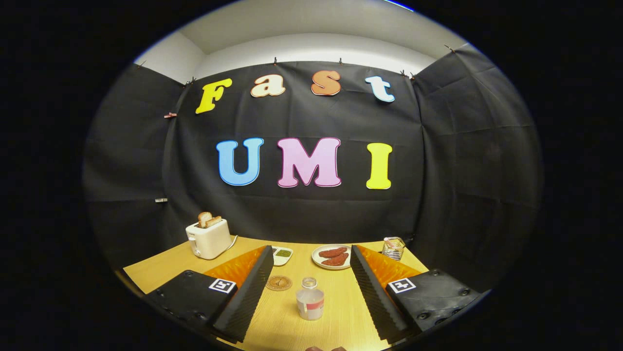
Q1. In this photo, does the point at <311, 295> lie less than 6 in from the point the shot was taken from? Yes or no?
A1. no

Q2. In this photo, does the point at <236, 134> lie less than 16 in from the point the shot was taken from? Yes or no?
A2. no

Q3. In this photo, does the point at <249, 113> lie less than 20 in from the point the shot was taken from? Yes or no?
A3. no

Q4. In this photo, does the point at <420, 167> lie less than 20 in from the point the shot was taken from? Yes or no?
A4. no

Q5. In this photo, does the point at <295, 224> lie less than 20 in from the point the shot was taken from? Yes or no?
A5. no

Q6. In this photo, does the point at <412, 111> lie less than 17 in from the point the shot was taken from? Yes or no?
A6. no

